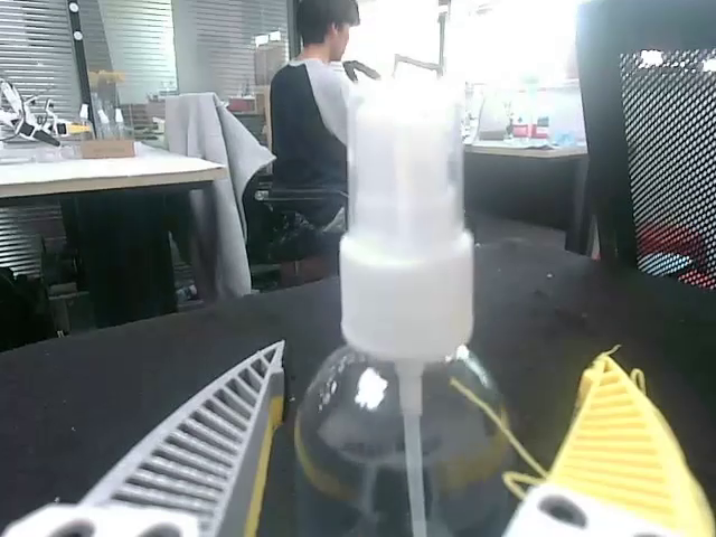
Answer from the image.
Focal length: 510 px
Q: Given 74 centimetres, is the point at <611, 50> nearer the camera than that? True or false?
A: true
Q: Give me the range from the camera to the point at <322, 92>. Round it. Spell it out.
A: one hundred sixty-three centimetres
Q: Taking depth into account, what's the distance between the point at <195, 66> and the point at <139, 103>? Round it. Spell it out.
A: thirty-seven centimetres
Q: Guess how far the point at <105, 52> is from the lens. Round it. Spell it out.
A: two hundred forty-two centimetres
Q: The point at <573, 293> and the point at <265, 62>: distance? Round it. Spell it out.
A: two hundred eighty-five centimetres
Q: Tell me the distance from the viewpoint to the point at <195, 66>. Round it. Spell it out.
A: two hundred seventy centimetres
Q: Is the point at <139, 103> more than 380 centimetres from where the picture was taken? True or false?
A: false
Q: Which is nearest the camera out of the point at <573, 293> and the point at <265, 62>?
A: the point at <573, 293>
